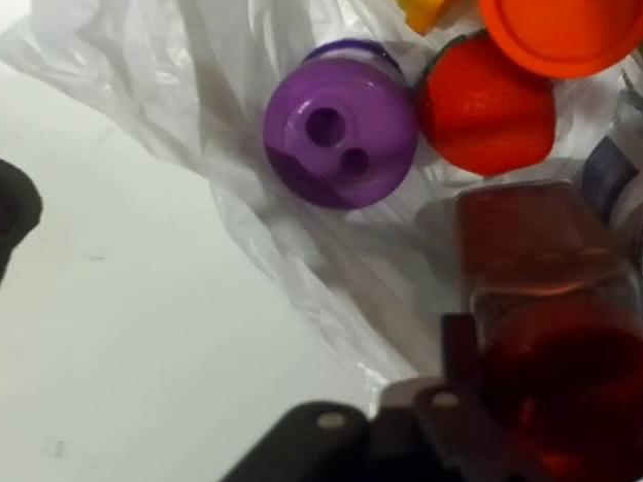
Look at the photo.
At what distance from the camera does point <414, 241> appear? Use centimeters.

28.3 cm.

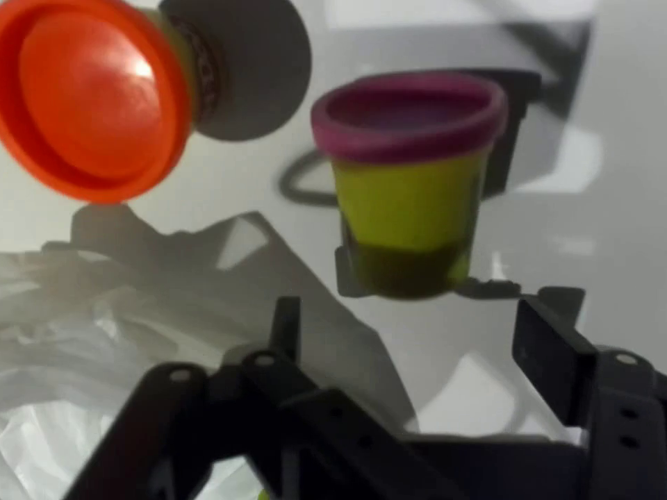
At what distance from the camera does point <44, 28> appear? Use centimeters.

11.5 cm.

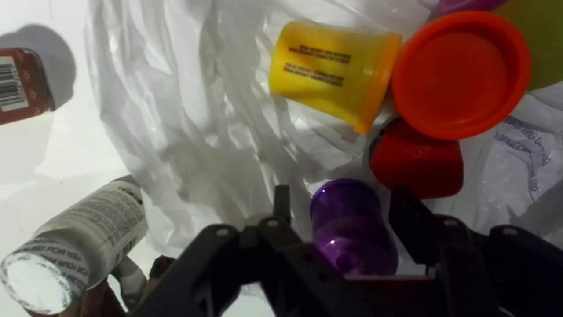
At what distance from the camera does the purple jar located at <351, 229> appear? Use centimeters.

14.3 cm.

